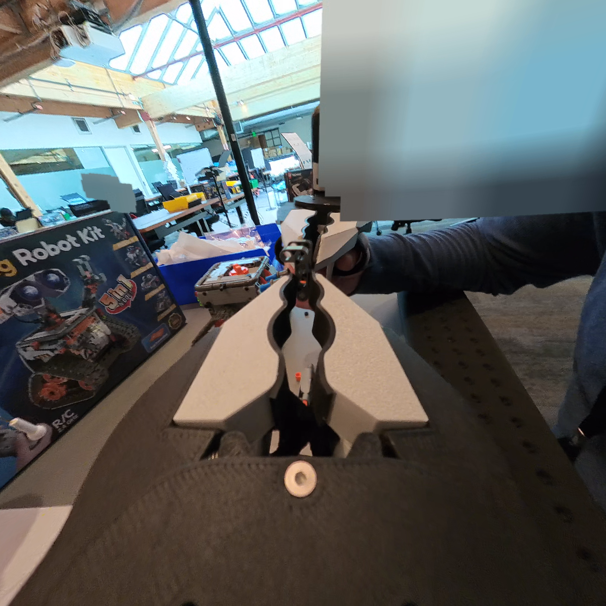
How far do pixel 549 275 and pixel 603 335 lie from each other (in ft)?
0.519

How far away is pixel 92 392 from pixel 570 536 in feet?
1.629

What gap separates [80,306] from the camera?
13.48 inches

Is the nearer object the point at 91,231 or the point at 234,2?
the point at 91,231

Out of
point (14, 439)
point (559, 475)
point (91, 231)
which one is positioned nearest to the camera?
point (559, 475)

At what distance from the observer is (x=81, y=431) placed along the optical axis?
32.3 centimetres

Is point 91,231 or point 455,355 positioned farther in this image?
point 91,231

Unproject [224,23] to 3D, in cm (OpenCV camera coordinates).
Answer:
(-151.0, -537.5, 489.5)

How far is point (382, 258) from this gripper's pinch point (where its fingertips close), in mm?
229

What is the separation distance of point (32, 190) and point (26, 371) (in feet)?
22.904

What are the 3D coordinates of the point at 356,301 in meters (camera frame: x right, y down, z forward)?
(0.098, -0.002, 0.467)

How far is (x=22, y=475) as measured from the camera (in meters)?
0.284

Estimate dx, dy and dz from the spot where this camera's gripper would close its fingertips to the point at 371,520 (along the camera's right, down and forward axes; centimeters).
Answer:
(1.2, 5.3, -10.8)

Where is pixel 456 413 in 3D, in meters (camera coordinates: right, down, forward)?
(0.039, 0.028, 0.065)

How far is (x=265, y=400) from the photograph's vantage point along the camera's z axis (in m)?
0.069

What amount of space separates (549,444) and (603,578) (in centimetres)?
7.7

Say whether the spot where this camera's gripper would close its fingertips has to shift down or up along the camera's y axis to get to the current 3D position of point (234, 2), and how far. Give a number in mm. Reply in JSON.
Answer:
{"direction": "up", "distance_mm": 5439}

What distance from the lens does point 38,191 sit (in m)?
4.887

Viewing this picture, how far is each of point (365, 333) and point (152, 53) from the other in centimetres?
747.9

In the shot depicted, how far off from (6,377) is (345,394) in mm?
398

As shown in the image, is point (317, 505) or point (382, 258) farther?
point (382, 258)

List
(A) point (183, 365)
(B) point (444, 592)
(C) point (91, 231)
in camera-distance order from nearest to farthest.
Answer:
(B) point (444, 592) → (A) point (183, 365) → (C) point (91, 231)

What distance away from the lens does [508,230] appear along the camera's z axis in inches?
12.78

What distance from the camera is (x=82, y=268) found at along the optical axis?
34.7 cm

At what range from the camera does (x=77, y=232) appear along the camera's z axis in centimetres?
34.3

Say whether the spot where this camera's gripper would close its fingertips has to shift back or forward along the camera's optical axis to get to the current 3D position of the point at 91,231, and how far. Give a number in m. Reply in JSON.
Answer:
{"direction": "forward", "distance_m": 0.207}

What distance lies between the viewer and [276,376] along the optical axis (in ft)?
0.244
